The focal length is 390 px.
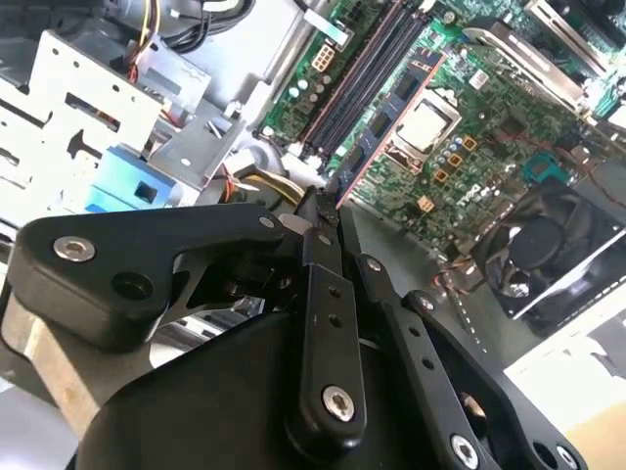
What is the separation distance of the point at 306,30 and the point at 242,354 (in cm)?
31.2

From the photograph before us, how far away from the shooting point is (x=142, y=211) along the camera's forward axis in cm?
8.8

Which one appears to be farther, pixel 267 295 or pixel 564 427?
pixel 564 427

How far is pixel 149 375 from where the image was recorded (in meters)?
0.061

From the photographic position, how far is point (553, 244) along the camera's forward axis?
277mm

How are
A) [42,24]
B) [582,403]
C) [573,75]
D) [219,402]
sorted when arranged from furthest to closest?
[582,403] → [573,75] → [42,24] → [219,402]

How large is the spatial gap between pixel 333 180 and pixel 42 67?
0.514 feet

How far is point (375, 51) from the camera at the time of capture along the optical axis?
308 millimetres

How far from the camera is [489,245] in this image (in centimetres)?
33.3

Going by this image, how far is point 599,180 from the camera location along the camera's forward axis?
30.3cm

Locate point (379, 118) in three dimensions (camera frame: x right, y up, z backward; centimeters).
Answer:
(2.7, 4.7, -15.6)

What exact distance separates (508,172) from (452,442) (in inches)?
13.96

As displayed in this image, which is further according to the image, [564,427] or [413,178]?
[564,427]

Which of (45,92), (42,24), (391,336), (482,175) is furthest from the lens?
(482,175)

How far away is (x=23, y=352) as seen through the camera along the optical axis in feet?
0.230

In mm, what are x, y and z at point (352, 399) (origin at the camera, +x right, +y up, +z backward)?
(7, -28, -65)

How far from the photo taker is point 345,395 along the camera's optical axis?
0.065 meters

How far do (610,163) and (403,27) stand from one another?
19.8cm

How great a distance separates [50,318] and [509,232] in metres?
0.332

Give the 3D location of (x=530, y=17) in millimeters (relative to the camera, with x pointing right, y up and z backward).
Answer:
(170, 168, -297)

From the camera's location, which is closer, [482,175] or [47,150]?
[47,150]

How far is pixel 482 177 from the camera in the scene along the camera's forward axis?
1.207 ft
